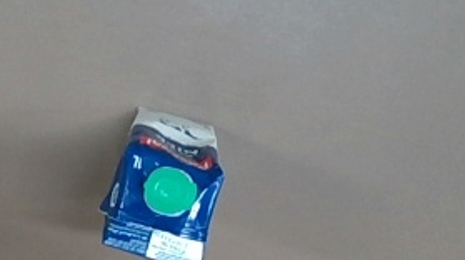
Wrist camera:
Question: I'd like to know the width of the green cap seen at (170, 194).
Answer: Approximately 1.4 in.

